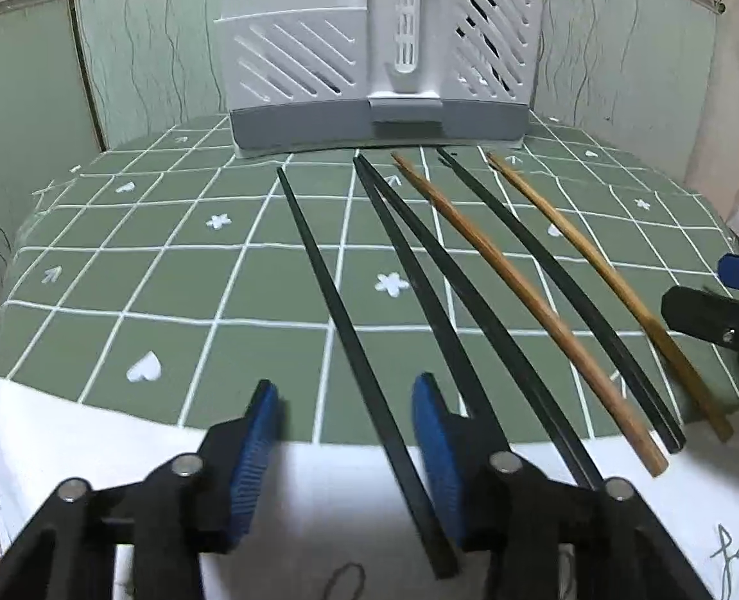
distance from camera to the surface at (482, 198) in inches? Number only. 8.9
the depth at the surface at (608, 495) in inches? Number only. 2.4
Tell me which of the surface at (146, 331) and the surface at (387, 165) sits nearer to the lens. surface at (146, 331)
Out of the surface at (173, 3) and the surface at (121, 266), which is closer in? surface at (121, 266)
